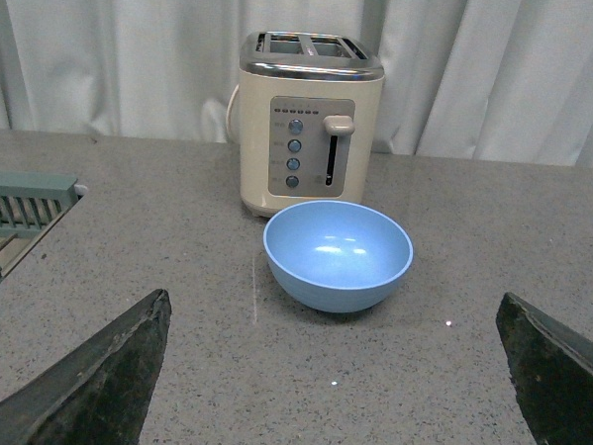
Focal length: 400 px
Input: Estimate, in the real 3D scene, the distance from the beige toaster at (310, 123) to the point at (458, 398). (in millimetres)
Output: I get 285 millimetres.
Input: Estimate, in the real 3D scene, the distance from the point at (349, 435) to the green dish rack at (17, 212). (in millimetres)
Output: I get 553 millimetres.
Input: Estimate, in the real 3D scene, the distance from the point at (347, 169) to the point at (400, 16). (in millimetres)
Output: I get 283 millimetres.
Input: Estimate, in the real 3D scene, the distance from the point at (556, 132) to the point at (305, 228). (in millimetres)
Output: I get 532 millimetres.
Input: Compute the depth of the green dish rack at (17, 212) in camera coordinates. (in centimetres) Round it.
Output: 56 centimetres or so.
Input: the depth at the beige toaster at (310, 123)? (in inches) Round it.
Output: Looks like 16 inches.
